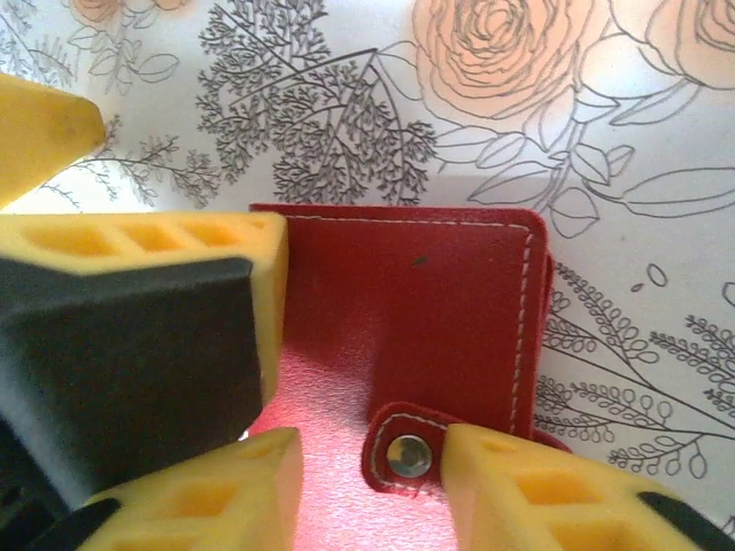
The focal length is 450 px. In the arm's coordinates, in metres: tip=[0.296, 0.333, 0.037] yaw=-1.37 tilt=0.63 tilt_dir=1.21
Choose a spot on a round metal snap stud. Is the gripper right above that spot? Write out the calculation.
Round metal snap stud: pixel (403, 455)
Spot straight below the gripper: (393, 432)
Gap right in the picture ~ 0.002 m
Gap up in the picture ~ -0.006 m
Picture right, in the arm's axes = (cos(yaw), sin(yaw)) = (cos(-1.37), sin(-1.37)) = (0.199, -0.980)
Picture up, in the arm's axes = (-sin(yaw), cos(yaw)) = (0.980, 0.199)
Move = gap right * picture right + gap up * picture up = 0.002 * (0.199, -0.980) + (-0.006) * (0.980, 0.199) = (-0.005, -0.003) m
Goal = tip + move = (0.296, 0.333) + (-0.005, -0.003) = (0.291, 0.330) m
Length of the move = sqrt((-0.005)**2 + (-0.003)**2) = 0.006 m
Lined up (within 0.02 m)? 0.006 < 0.02, so yes
